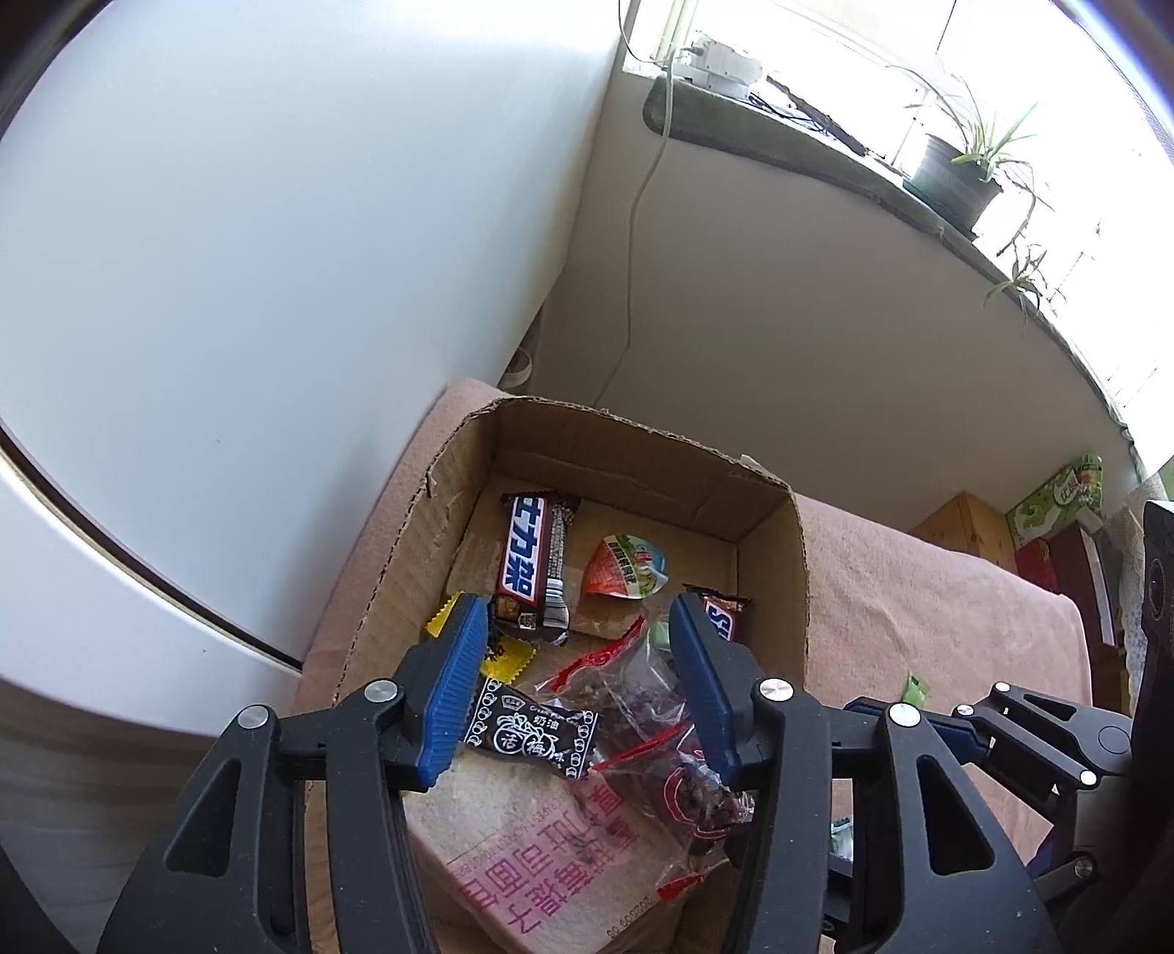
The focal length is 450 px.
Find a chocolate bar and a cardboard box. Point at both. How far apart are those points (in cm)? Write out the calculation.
Chocolate bar: at (527, 597), depth ~ 19.8 cm
Cardboard box: at (723, 521), depth ~ 24.8 cm
Gap across the image ~ 11.0 cm
Depth gap = 24.8 - 19.8 = 5.0 cm
Distance = sqrt(gap across the image**2 + depth gap**2) = sqrt(11.0**2 + 5.0**2) = 12.1 cm
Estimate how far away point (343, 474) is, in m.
0.20
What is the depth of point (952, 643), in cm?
25.4
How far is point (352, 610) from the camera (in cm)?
20.5
